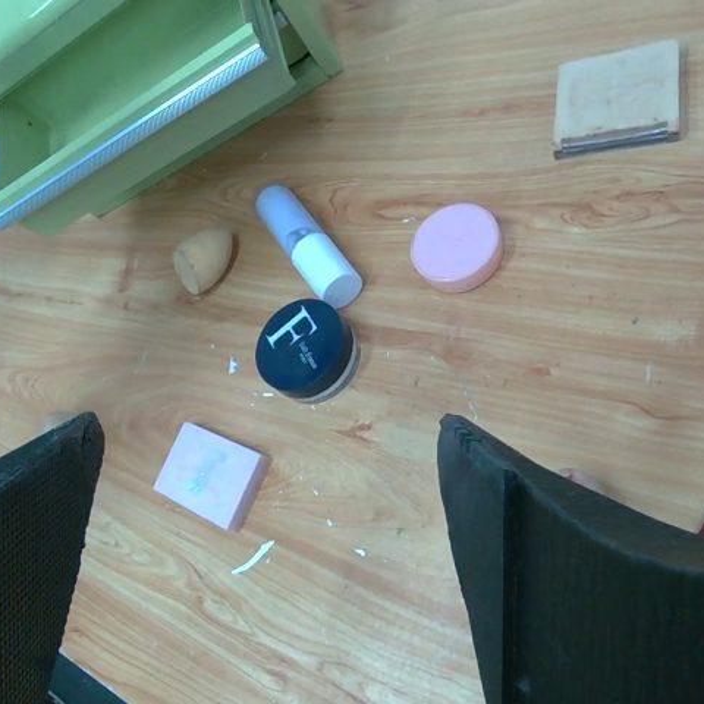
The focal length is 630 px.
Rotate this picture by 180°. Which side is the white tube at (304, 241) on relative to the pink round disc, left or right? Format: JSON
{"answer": "right"}
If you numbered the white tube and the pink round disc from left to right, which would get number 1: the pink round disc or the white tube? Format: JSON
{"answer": "the white tube"}
